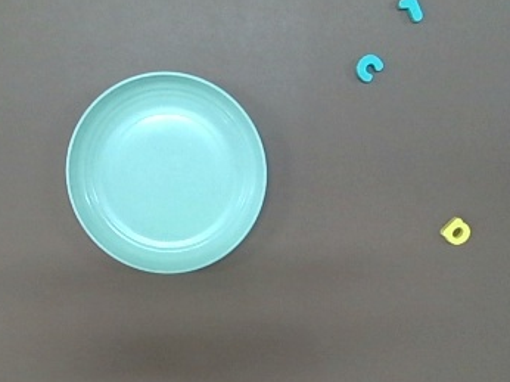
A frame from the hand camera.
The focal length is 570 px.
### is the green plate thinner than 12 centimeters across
no

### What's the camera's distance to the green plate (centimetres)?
57.9

